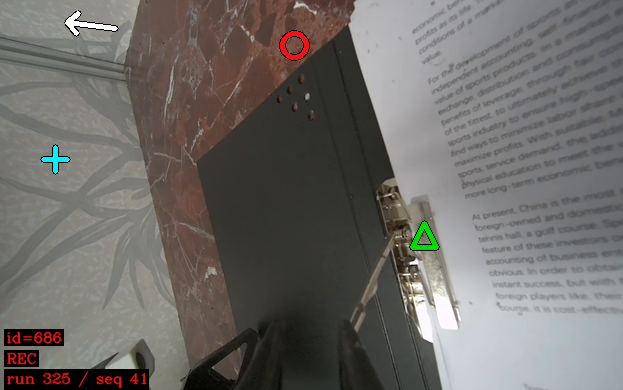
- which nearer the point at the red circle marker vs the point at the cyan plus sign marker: the point at the red circle marker
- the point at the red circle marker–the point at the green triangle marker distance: 6.7 inches
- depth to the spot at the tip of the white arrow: 17.9 inches
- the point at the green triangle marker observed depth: 5.6 inches
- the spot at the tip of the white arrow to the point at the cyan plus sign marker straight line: 10.1 inches
